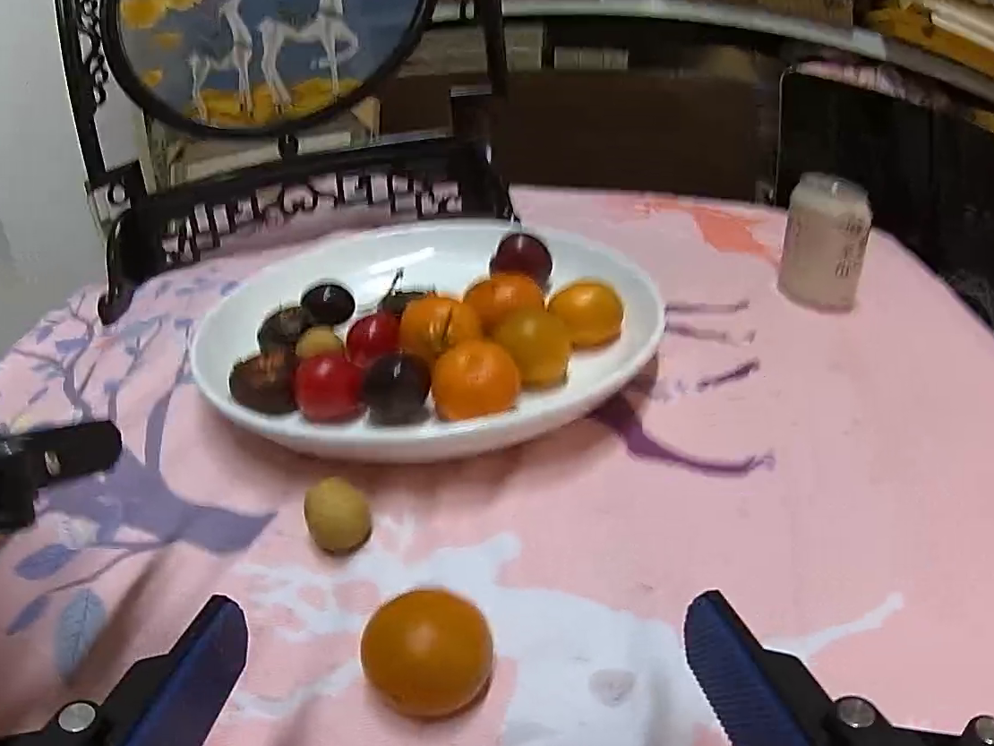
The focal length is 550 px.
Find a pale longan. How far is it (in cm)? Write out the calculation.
Pixel: (336, 515)
Edges: (328, 477), (348, 555)
Apparent size = sqrt((348 - 328)^2 + (555 - 477)^2) = 81 px
True size: about 2.9 cm
Distance from the camera = focal length * true size / apparent size = 550 * 2.9 / 81 = 19.7 cm
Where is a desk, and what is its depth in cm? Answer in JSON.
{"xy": [881, 503], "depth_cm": 18.8}
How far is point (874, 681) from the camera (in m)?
0.13
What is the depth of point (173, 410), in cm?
27.6
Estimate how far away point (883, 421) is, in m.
0.23
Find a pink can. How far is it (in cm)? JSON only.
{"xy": [826, 241], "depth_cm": 30.4}
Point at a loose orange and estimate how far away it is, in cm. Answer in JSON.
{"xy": [427, 649], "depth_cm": 13.6}
